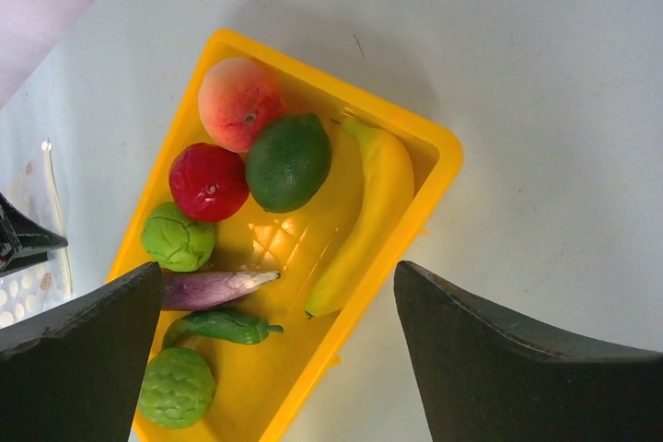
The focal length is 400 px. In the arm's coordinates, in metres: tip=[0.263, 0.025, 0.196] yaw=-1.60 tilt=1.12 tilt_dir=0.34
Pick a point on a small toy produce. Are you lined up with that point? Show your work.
Small toy produce: at (206, 179)
Going straight down, the gripper lands at: (423, 267)
Gap right in the picture: about -0.157 m
Gap up in the picture: about 0.074 m
Picture right, in the arm's axes = (cos(yaw), sin(yaw)) = (cos(-1.60), sin(-1.60)) = (-0.029, -1.000)
Picture up, in the arm's axes = (-sin(yaw), cos(yaw)) = (1.000, -0.029)
Move = gap right * picture right + gap up * picture up = -0.157 * (-0.029, -1.000) + 0.074 * (1.000, -0.029) = (0.079, 0.155) m
Target = tip + move = (0.263, 0.025) + (0.079, 0.155) = (0.342, 0.180) m
Distance to move = sqrt(0.079^2 + 0.155^2) = 0.174 m
Lined up (within 0.02 m)? 0.174 >= 0.02, so no
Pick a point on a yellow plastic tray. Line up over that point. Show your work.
Yellow plastic tray: at (266, 373)
Going straight down, the gripper lands at: (423, 267)
Gap right in the picture: about -0.147 m
Gap up in the picture: about -0.098 m
Picture right, in the arm's axes = (cos(yaw), sin(yaw)) = (cos(-1.60), sin(-1.60)) = (-0.029, -1.000)
Picture up, in the arm's axes = (-sin(yaw), cos(yaw)) = (1.000, -0.029)
Move = gap right * picture right + gap up * picture up = -0.147 * (-0.029, -1.000) + (-0.098) * (1.000, -0.029) = (-0.094, 0.150) m
Target = tip + move = (0.263, 0.025) + (-0.094, 0.150) = (0.169, 0.175) m
Distance to move = sqrt((-0.094)^2 + 0.150^2) = 0.177 m
Lined up already (within 0.02 m)? 0.177 >= 0.02, so no
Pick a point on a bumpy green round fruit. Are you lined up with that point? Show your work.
Bumpy green round fruit: at (177, 238)
Going straight down, the gripper lands at: (423, 267)
Gap right in the picture: about -0.203 m
Gap up in the picture: about 0.026 m
Picture right, in the arm's axes = (cos(yaw), sin(yaw)) = (cos(-1.60), sin(-1.60)) = (-0.029, -1.000)
Picture up, in the arm's axes = (-sin(yaw), cos(yaw)) = (1.000, -0.029)
Move = gap right * picture right + gap up * picture up = -0.203 * (-0.029, -1.000) + 0.026 * (1.000, -0.029) = (0.032, 0.202) m
Target = tip + move = (0.263, 0.025) + (0.032, 0.202) = (0.295, 0.227) m
Distance to move = sqrt(0.032^2 + 0.202^2) = 0.205 m
Lined up (within 0.02 m)? 0.205 >= 0.02, so no
